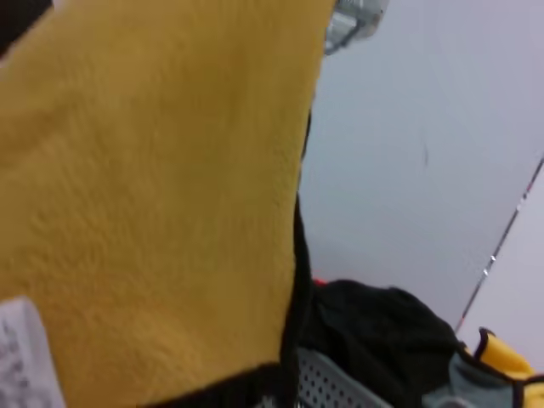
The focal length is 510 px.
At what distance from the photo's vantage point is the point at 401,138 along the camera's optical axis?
72.0 cm

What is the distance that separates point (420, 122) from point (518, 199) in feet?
0.579

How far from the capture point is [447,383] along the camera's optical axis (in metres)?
0.496

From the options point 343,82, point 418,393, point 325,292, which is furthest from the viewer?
point 343,82

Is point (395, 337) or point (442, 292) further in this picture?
point (442, 292)

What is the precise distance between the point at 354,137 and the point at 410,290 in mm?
232

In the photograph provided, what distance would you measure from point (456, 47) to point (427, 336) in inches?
16.10

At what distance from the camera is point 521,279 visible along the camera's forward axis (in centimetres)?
69.8

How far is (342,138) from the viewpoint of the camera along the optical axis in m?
0.714

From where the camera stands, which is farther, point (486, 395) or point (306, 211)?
point (306, 211)

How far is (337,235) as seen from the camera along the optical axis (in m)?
0.724

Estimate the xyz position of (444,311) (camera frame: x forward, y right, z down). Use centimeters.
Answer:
(74.3, 23.8, 15.2)

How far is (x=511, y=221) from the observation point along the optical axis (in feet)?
2.396

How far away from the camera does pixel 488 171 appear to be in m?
0.729

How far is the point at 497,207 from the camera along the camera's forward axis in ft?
2.405

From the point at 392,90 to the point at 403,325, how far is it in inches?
13.20

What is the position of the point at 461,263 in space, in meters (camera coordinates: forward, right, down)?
(0.737, 0.261, 0.083)

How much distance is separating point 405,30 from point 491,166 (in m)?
0.224

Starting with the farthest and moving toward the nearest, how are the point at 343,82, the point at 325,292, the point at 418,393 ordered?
1. the point at 343,82
2. the point at 325,292
3. the point at 418,393

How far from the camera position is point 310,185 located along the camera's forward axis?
715mm

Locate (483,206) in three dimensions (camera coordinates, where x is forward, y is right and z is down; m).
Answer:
(0.732, 0.290, 0.001)

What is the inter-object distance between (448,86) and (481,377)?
15.75 inches

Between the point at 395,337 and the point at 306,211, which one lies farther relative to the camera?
the point at 306,211
